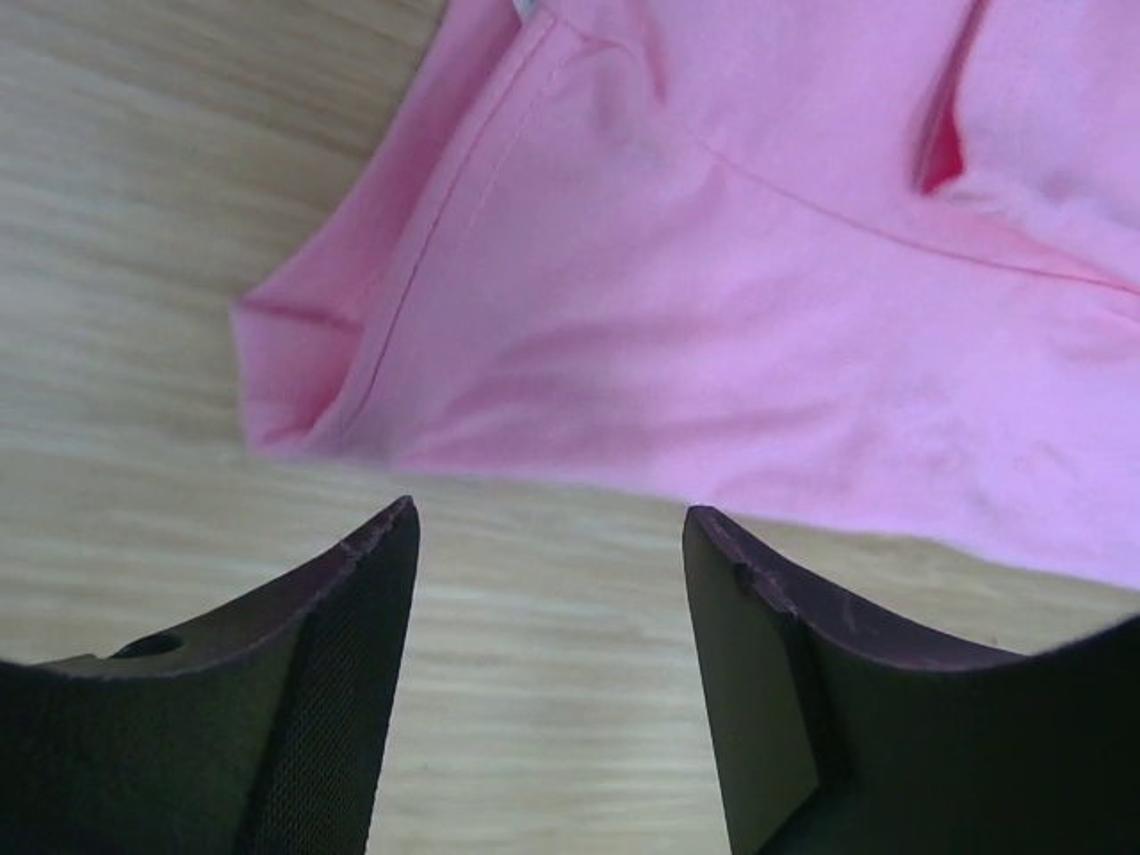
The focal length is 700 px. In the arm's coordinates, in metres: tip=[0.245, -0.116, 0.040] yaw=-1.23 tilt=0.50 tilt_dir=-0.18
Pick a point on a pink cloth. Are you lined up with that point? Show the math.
Pink cloth: at (643, 250)
Going straight down, the gripper lands at: (520, 446)
Error right in the image ≈ 0.030 m
Error up in the image ≈ 0.049 m
Image right, in the arm's axes = (cos(yaw), sin(yaw)) = (cos(-1.23), sin(-1.23)) = (0.334, -0.942)
Image up, in the arm's axes = (-sin(yaw), cos(yaw)) = (0.942, 0.334)
Move = error right × image right + error up × image up = 0.030 × (0.334, -0.942) + 0.049 × (0.942, 0.334) = (0.056, -0.012) m
Goal = tip + move = (0.245, -0.116) + (0.056, -0.012) = (0.301, -0.128) m
Distance to move = √(0.056² + (-0.012)²) = 0.057 m
Lined up (within 0.02 m)? 0.057 ≥ 0.02, so no
